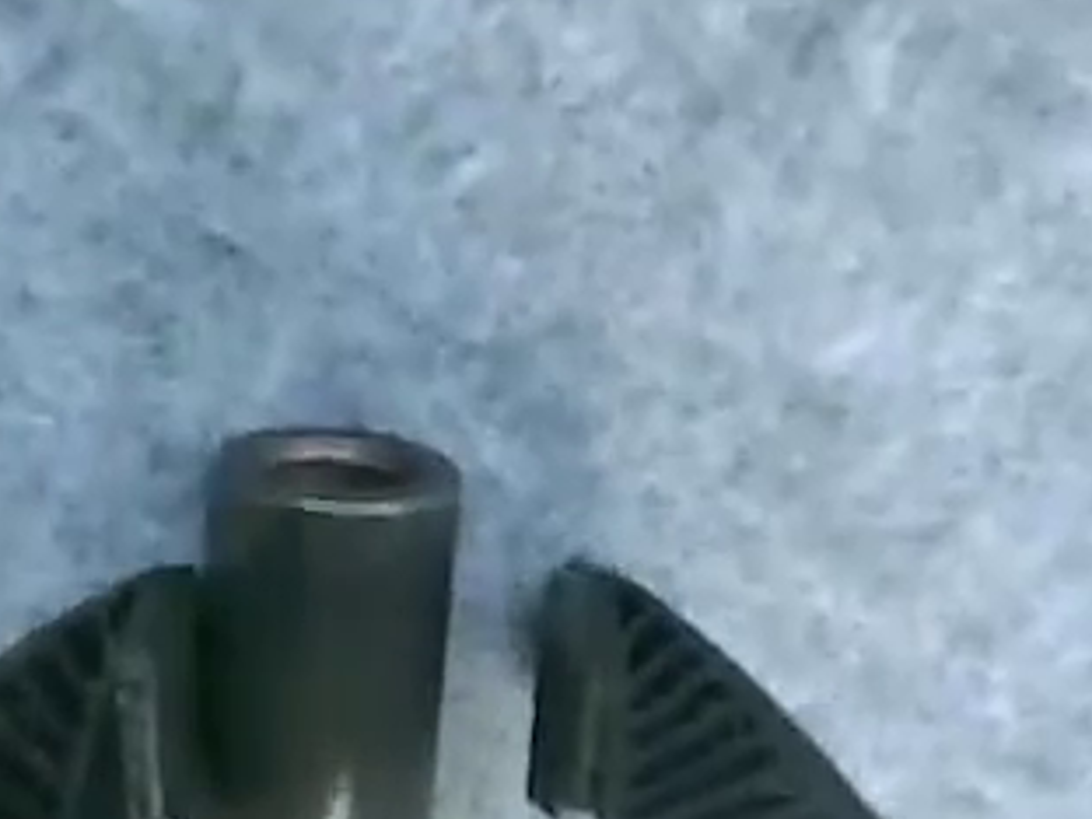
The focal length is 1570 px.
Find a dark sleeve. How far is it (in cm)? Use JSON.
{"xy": [330, 691], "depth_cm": 11.7}
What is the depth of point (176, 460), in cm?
13.0
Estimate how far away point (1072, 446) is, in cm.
13.0
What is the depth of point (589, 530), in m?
0.13
